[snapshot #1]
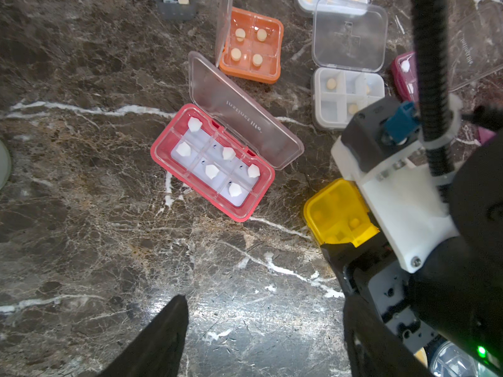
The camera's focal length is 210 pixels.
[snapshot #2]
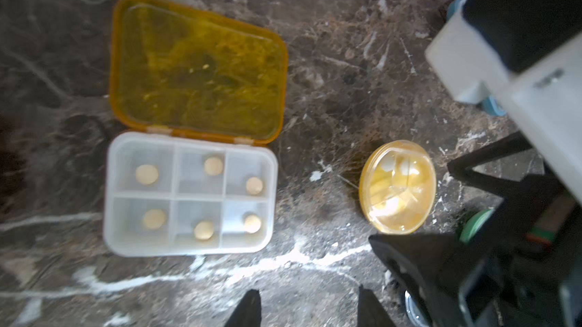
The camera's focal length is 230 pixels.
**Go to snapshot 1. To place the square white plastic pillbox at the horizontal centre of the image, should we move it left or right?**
left

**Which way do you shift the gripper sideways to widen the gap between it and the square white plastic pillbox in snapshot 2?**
right

